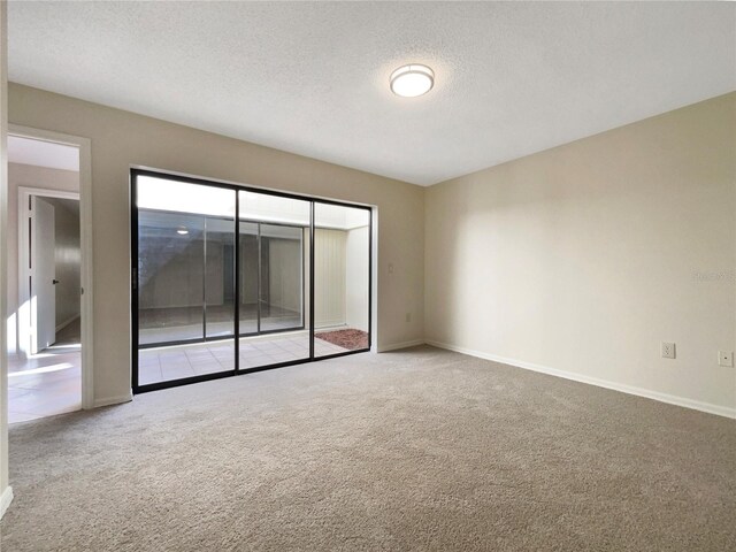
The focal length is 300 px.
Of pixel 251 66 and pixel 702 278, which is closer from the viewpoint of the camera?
pixel 251 66

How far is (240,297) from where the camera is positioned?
3.73 metres

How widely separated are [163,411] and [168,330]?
5.63ft

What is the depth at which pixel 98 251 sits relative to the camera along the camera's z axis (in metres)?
2.58

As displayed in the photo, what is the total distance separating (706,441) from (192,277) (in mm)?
4944

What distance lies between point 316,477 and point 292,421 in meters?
0.71

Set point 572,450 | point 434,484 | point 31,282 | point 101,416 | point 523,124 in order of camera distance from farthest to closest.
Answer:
1. point 31,282
2. point 523,124
3. point 101,416
4. point 572,450
5. point 434,484

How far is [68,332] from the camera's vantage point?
5473mm

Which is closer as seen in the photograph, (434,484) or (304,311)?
(434,484)

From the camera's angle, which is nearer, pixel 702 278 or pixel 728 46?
pixel 728 46

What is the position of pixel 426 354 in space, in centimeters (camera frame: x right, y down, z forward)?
(81, 110, 421)

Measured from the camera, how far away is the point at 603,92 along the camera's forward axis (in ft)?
7.75

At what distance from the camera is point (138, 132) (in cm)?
273

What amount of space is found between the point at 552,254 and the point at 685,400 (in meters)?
1.67

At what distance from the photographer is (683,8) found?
63.8 inches

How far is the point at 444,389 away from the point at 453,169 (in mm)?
2840

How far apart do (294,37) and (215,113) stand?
50.1 inches

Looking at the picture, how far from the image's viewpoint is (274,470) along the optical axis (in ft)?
5.71

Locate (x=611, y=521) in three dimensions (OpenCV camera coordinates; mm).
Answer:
(1117, 1128, 1387)

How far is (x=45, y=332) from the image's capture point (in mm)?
4355

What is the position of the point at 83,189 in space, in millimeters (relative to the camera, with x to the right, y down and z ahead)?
(-2366, -722, 2510)

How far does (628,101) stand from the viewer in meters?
2.48

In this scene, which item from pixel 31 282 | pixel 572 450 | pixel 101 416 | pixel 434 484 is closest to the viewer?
pixel 434 484
